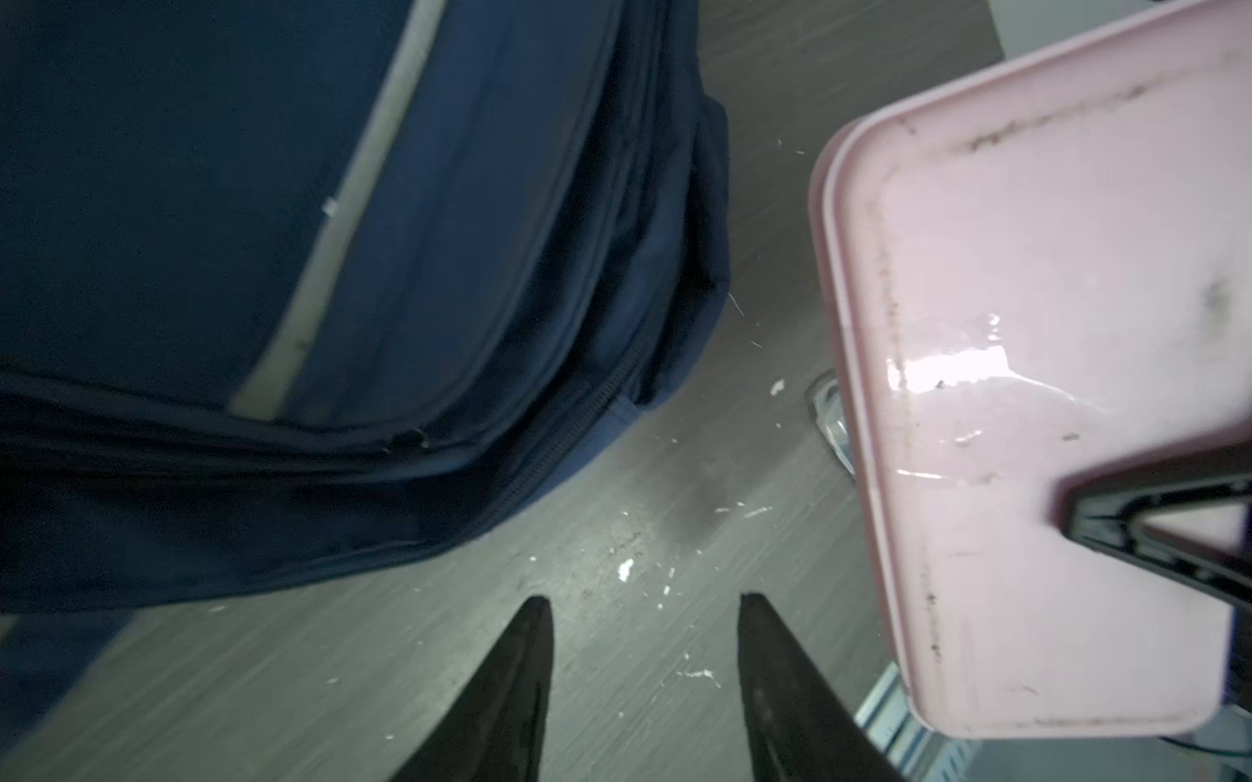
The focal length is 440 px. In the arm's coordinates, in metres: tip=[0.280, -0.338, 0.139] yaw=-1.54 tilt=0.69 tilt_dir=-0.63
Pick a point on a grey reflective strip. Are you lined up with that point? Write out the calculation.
Grey reflective strip: at (258, 400)
Going straight down, the gripper lands at: (517, 509)
Gap right in the picture ≈ -0.082 m
Gap up in the picture ≈ 0.047 m
Picture right, in the arm's axes = (cos(yaw), sin(yaw)) = (cos(-1.54), sin(-1.54)) = (0.031, -1.000)
Picture up, in the arm's axes = (-sin(yaw), cos(yaw)) = (1.000, 0.031)
Move = gap right · picture right + gap up · picture up = -0.082 · (0.031, -1.000) + 0.047 · (1.000, 0.031) = (0.044, 0.083) m
New position = tip + move = (0.280, -0.338) + (0.044, 0.083) = (0.324, -0.255) m
Length of the move = √(0.044² + 0.083²) = 0.094 m
Lined up (within 0.02 m)? 0.094 ≥ 0.02, so no
